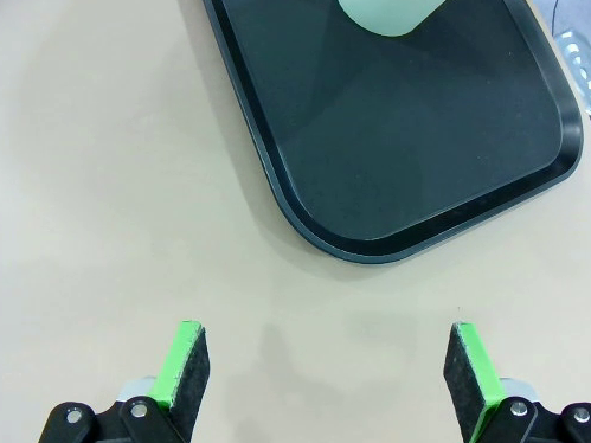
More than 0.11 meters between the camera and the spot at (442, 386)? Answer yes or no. yes
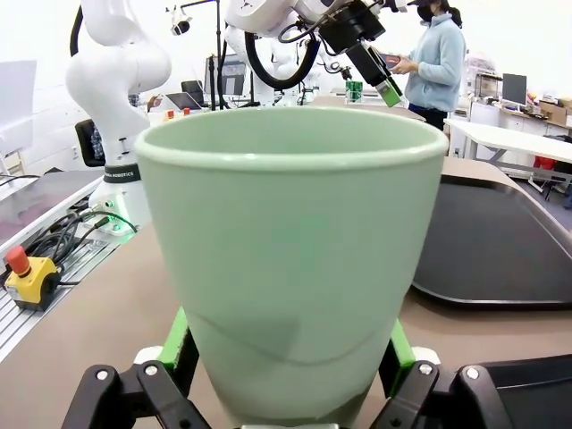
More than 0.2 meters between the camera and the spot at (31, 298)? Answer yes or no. yes
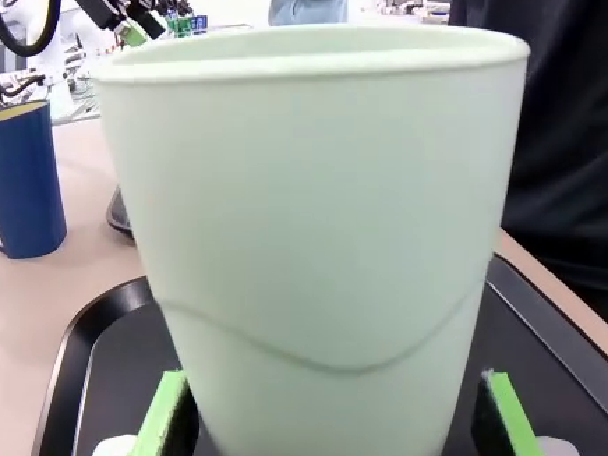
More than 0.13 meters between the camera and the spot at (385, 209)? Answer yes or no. no
